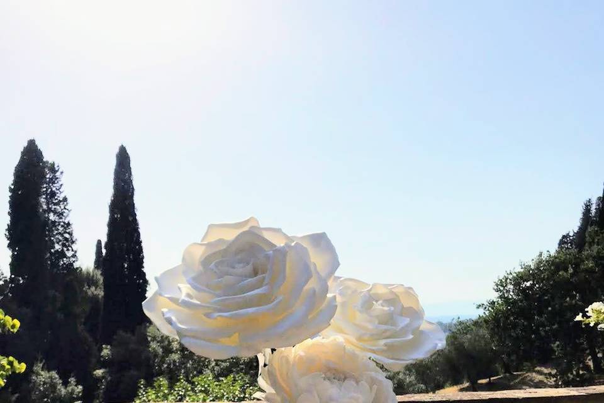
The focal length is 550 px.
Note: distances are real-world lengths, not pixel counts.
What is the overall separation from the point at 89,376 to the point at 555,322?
12118 millimetres

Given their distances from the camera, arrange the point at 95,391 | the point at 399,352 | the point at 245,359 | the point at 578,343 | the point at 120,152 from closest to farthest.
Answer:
the point at 399,352 < the point at 245,359 < the point at 578,343 < the point at 95,391 < the point at 120,152

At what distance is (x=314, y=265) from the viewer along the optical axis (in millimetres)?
667

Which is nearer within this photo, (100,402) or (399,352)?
(399,352)

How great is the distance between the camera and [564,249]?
14930mm

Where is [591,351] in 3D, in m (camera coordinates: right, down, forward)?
(6.33, 3.28, 11.95)

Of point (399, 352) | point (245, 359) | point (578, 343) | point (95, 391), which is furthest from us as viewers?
point (95, 391)

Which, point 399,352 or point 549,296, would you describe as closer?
point 399,352

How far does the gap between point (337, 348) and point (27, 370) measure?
576 inches

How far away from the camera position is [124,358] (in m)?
12.8

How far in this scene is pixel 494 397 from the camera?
275cm

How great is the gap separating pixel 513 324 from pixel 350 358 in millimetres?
12930

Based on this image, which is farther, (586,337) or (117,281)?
(117,281)

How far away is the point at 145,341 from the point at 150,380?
163 cm

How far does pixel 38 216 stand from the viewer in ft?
53.4

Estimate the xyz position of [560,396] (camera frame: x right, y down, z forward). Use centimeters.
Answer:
(134, 101, 283)

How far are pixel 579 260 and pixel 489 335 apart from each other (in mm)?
2754

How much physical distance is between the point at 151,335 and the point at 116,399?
177 cm

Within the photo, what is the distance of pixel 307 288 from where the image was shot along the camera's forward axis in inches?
25.4

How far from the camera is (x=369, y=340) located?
745mm

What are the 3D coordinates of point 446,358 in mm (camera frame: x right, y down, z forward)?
(3891, 4230, 14711)

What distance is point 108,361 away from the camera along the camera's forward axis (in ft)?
43.6

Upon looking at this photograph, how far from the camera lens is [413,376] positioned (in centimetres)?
1432
